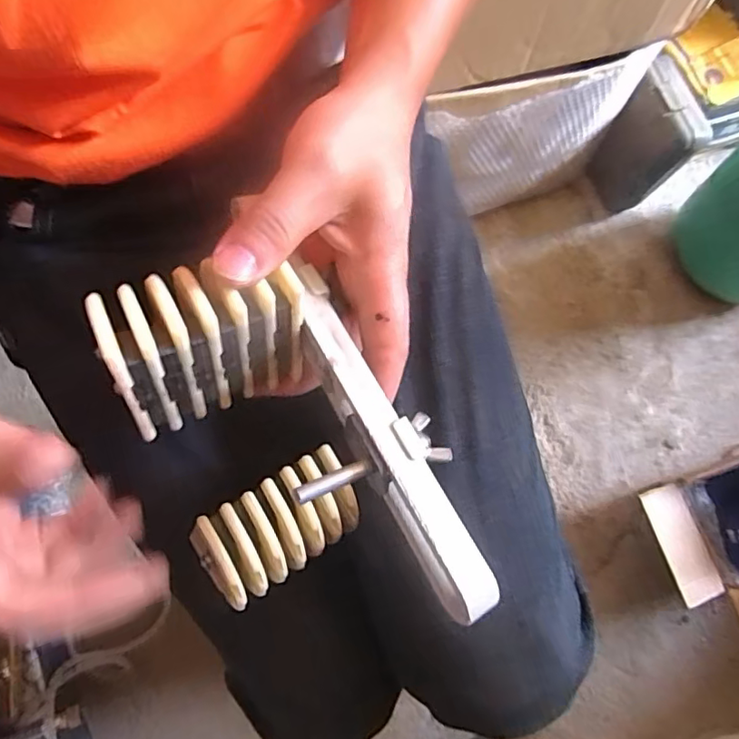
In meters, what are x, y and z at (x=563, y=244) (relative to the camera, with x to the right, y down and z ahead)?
(0.365, -0.235, 1.049)

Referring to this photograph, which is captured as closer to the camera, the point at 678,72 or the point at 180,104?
the point at 180,104

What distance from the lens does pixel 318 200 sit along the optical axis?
22.1cm

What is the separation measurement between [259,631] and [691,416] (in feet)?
2.830

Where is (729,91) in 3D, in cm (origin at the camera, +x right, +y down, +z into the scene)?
(60.0, -46.4, 92.8)

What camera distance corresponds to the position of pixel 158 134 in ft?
0.998

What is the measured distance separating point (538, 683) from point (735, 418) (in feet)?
2.856

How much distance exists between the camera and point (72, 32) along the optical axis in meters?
0.228

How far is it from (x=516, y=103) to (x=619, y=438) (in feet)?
1.855

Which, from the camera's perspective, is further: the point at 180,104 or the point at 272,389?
the point at 180,104

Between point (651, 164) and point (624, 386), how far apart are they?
14.64 inches

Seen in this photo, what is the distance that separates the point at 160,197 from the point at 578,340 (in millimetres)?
828

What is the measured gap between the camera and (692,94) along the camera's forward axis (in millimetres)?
902

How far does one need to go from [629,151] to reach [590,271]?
209mm

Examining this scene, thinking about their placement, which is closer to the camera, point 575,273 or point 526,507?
point 526,507

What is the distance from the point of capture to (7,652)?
0.674 m

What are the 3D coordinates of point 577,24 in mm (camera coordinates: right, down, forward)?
(252, -418, 675)

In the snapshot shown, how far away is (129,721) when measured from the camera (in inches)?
32.00

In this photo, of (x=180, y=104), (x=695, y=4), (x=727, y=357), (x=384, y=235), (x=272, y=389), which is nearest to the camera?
(x=384, y=235)

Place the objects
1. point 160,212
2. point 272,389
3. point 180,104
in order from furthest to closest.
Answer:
1. point 160,212
2. point 180,104
3. point 272,389

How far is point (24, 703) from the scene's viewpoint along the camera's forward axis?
2.161 ft

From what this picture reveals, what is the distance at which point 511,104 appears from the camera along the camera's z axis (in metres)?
0.749

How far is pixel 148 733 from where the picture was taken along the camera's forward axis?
2.667ft
